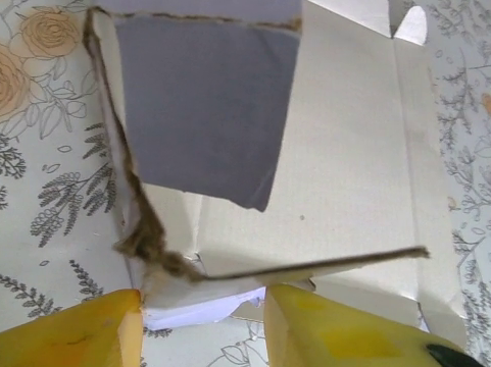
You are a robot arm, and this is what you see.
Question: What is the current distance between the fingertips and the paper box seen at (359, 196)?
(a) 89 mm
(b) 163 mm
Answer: b

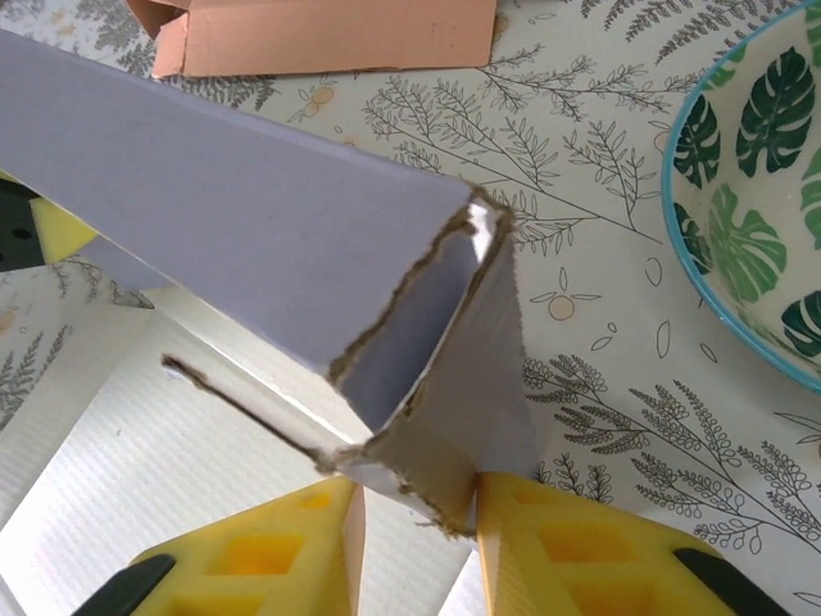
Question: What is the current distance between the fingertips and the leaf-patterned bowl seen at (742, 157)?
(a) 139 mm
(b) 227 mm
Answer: a

